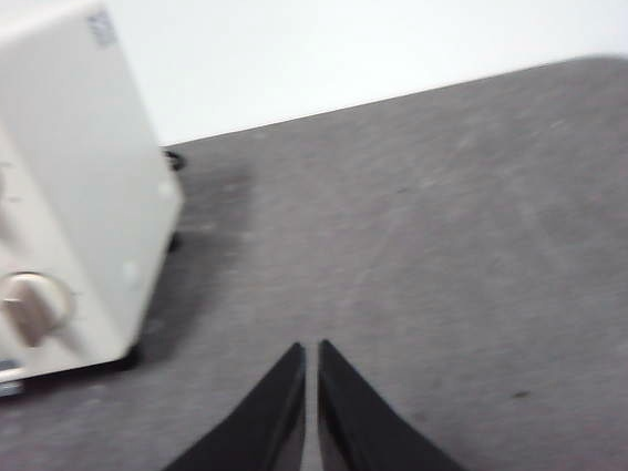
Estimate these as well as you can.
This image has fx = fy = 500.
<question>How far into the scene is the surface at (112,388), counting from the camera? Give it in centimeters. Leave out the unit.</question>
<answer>31.3</answer>
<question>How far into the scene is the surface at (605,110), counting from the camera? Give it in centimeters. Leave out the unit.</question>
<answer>53.4</answer>
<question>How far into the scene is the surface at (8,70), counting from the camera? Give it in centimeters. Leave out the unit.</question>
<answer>22.6</answer>
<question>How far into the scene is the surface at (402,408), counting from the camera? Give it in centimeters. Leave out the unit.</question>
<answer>26.0</answer>
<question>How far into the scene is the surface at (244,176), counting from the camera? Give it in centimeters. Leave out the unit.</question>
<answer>56.3</answer>
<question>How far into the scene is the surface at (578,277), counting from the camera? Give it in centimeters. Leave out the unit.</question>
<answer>32.0</answer>
